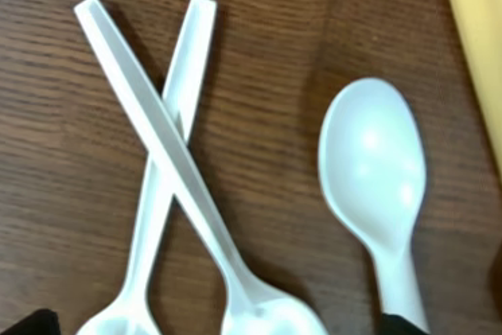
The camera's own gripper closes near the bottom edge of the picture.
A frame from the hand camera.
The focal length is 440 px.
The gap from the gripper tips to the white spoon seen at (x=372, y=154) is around 77mm.
